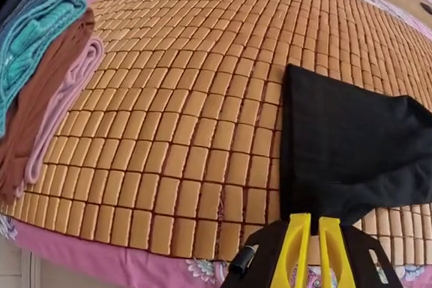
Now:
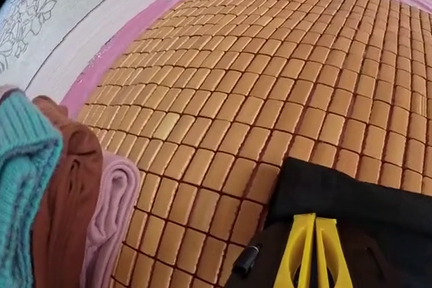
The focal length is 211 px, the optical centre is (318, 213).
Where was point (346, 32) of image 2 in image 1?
out of view
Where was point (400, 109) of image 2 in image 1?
[267, 17]
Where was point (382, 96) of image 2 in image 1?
[256, 12]
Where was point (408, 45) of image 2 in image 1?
out of view
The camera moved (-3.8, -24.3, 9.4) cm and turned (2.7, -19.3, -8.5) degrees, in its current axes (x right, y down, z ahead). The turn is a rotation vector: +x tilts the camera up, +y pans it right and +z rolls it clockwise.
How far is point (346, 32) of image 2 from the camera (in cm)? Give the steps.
Same point in image 1: out of view, so can't triangulate
Estimated depth ≈ 26.1 cm
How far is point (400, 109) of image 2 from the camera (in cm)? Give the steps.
Same point in image 1: (267, 17)
Lens distortion: too large to triangulate
Estimated depth ≈ 22.8 cm
